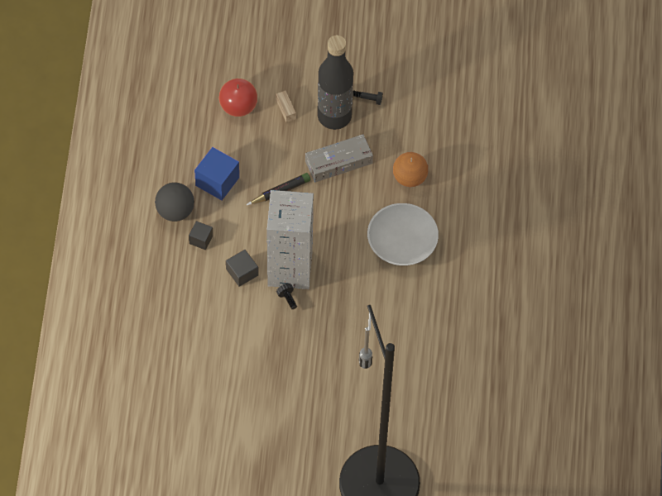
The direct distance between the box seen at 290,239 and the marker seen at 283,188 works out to 0.24 m.
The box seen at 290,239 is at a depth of 4.31 m.
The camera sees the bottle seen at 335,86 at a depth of 4.48 m.
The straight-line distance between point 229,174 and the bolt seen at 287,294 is 0.24 m.
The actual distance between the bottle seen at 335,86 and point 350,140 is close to 0.12 m.
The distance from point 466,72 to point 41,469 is 1.04 m.
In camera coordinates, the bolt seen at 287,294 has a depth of 4.43 m.
